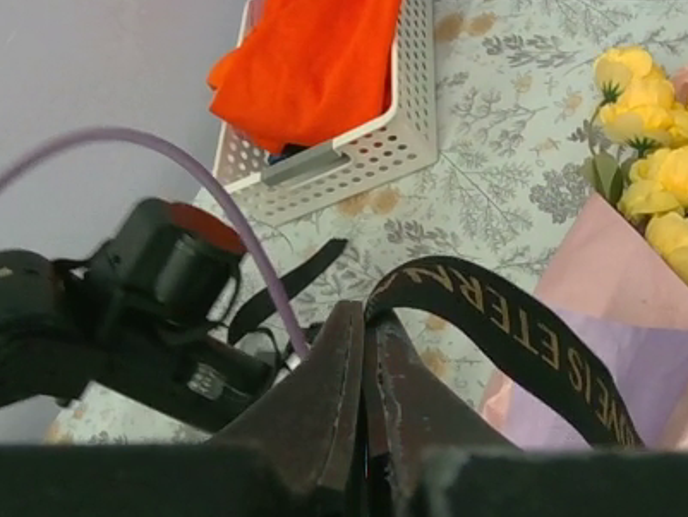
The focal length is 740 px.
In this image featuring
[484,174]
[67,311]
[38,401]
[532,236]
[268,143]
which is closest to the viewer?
[67,311]

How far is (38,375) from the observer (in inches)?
15.50

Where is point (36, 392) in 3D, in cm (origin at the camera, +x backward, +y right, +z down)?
(-39.8, -16.2, 7.0)

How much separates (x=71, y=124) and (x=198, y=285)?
468mm

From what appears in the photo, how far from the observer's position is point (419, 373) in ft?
0.337

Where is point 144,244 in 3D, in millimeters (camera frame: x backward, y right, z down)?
(-413, -110, -8)

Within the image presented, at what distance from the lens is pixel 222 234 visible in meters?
0.436

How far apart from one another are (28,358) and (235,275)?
118mm

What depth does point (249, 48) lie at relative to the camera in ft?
2.348

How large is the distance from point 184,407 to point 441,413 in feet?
1.231

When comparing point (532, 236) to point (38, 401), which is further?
point (38, 401)

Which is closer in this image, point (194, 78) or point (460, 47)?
point (460, 47)

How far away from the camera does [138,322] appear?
1.404 feet

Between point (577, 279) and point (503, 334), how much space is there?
0.293 m

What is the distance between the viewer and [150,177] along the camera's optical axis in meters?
0.882

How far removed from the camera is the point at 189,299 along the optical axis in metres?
0.426

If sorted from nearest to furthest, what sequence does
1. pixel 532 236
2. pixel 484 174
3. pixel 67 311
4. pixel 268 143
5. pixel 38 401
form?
pixel 67 311, pixel 532 236, pixel 484 174, pixel 268 143, pixel 38 401

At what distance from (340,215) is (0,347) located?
14.75 inches

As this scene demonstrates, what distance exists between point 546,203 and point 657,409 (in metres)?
0.226

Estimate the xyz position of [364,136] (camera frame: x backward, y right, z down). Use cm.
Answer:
(-61.6, 1.7, -10.2)

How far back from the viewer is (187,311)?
1.411 ft

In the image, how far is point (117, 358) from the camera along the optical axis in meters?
0.416

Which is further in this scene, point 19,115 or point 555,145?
point 19,115
